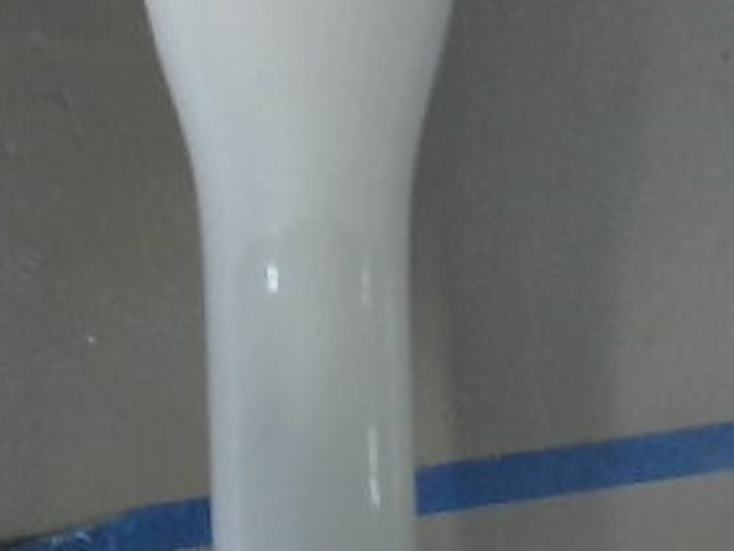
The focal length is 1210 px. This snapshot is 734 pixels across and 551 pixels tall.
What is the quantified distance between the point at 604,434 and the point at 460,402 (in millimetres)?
29

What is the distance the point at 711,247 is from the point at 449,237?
4.8 centimetres

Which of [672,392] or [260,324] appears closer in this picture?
[260,324]

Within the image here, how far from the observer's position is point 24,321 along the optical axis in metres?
0.199

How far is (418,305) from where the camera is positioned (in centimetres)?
21.3

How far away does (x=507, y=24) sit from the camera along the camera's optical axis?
19.9 centimetres

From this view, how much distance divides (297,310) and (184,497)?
0.313 ft

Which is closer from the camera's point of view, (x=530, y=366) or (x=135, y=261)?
(x=135, y=261)

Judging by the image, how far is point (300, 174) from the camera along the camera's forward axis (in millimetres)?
128

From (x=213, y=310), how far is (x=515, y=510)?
0.112m

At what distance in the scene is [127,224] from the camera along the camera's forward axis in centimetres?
19.6

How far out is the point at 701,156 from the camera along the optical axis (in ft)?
0.703

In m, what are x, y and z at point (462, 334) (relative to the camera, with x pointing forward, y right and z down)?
(0.216, 0.016, 0.010)

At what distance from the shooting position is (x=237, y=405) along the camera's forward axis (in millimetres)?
134

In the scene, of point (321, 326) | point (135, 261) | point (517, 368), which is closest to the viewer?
point (321, 326)

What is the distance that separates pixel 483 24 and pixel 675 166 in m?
0.043

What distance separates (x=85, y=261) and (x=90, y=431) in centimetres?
3.1

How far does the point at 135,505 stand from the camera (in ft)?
0.703

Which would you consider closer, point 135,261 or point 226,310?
point 226,310

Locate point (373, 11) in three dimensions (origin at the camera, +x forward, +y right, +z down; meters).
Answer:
(0.126, 0.001, -0.028)

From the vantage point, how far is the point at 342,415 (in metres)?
0.133

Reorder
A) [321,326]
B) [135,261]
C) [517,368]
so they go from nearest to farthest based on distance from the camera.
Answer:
1. [321,326]
2. [135,261]
3. [517,368]

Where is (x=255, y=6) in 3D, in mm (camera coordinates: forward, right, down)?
(124, -11, -28)
